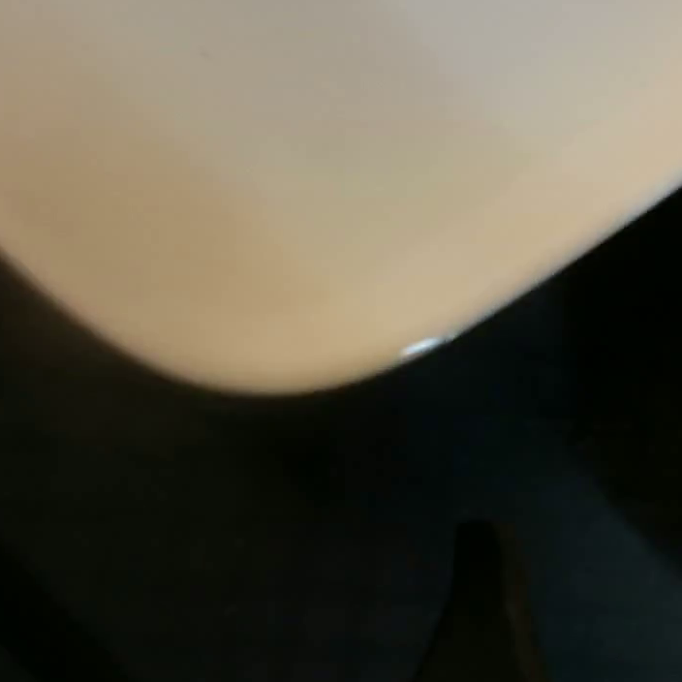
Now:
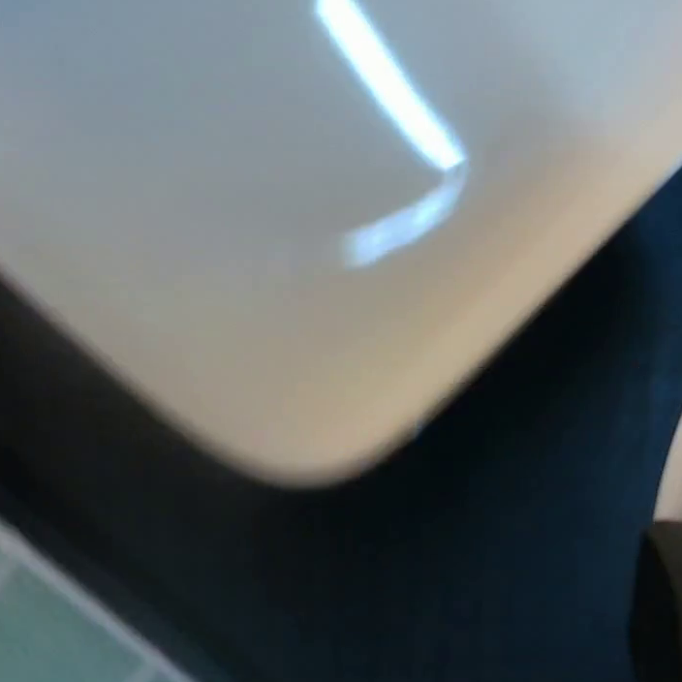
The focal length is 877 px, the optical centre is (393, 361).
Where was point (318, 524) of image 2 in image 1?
[274, 487]
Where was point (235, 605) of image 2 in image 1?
[126, 602]
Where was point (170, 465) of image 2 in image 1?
[28, 359]
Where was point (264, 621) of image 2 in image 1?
[172, 631]
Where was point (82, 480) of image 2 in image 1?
out of view
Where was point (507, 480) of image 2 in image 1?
[596, 453]
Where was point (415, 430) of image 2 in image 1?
[453, 351]
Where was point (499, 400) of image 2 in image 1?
[603, 317]
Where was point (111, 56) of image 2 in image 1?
out of view
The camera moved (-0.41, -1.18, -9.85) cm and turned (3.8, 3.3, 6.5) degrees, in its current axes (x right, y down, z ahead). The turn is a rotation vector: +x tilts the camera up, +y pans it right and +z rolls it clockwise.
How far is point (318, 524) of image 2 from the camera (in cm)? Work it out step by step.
In image 1: (274, 487)
Lens distortion: small
With the camera's turn undone = (274, 487) rotated by (-3.8, -3.3, -6.5) degrees = (239, 564)
Parallax in x = 239 - 318 = -79 px
Pixels from centre = 239 - 393 = -154 px
Depth = (focal length × move right - pixels from centre × move ahead) / parallax = (877 × (-0.41) - (-154) × (-9.85)) / (-79) = (-359.57 - 1516.9) / (-79) = -1876.47 / (-79) = 23.8 cm
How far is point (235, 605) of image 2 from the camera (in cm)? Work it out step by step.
In image 1: (126, 602)
Lens distortion: small
With the camera's turn undone = (126, 602) rotated by (-3.8, -3.3, -6.5) degrees = (97, 704)
Parallax in x = 97 - 235 = -138 px
Pixels from centre = 97 - 393 = -296 px
Depth = (focal length × move right - pixels from centre × move ahead) / parallax = (877 × (-0.41) - (-296) × (-9.85)) / (-138) = (-359.57 - 2915.6) / (-138) = -3275.17 / (-138) = 23.7 cm
